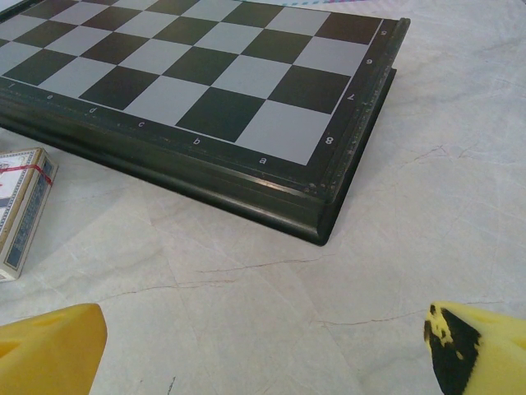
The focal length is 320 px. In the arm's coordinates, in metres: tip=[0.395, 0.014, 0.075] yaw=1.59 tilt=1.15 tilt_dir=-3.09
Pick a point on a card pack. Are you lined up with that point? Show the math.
Card pack: at (23, 210)
Going straight down, the gripper lands at: (273, 369)
Error right in the picture ~ -0.146 m
Error up in the picture ~ 0.084 m
Picture right, in the arm's axes = (cos(yaw), sin(yaw)) = (cos(1.59), sin(1.59)) = (-0.019, 1.000)
Picture up, in the arm's axes = (-sin(yaw), cos(yaw)) = (-1.000, -0.019)
Move = error right * picture right + error up * picture up = -0.146 * (-0.019, 1.000) + 0.084 * (-1.000, -0.019) = (-0.081, -0.148) m
Goal = tip + move = (0.395, 0.014) + (-0.081, -0.148) = (0.314, -0.134) m
Distance to move = sqrt((-0.081)**2 + (-0.148)**2) = 0.169 m
Lined up (within 0.02 m)? 0.169 >= 0.02, so no
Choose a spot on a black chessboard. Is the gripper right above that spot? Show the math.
Black chessboard: at (205, 90)
Going straight down, the gripper lands at: (273, 369)
Error right in the picture ~ -0.036 m
Error up in the picture ~ 0.150 m
Picture right, in the arm's axes = (cos(yaw), sin(yaw)) = (cos(1.59), sin(1.59)) = (-0.019, 1.000)
Picture up, in the arm's axes = (-sin(yaw), cos(yaw)) = (-1.000, -0.019)
Move = error right * picture right + error up * picture up = -0.036 * (-0.019, 1.000) + 0.150 * (-1.000, -0.019) = (-0.149, -0.039) m
Goal = tip + move = (0.395, 0.014) + (-0.149, -0.039) = (0.246, -0.025) m
Distance to move = sqrt((-0.149)**2 + (-0.039)**2) = 0.154 m
Lined up (within 0.02 m)? 0.154 >= 0.02, so no
